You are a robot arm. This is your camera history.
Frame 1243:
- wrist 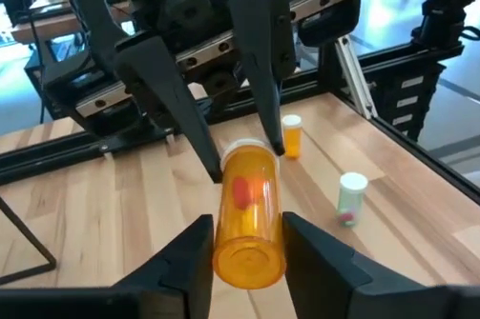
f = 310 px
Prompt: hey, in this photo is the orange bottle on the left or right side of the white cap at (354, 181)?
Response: Left.

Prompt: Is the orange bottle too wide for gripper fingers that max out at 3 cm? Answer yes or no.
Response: No.

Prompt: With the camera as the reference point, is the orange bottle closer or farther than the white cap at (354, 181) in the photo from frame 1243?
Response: Closer.

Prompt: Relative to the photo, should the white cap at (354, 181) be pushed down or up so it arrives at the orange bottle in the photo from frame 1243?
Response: Down.

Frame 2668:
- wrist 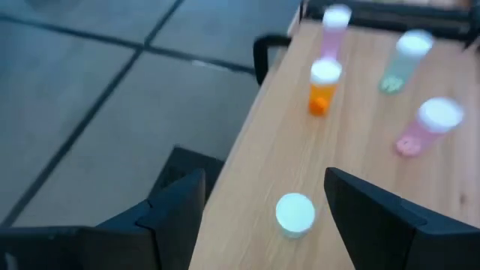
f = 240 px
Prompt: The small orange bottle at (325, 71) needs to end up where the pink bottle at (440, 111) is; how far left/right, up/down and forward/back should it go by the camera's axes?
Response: 7.8 cm right / 4.0 cm down / 3.4 cm back.

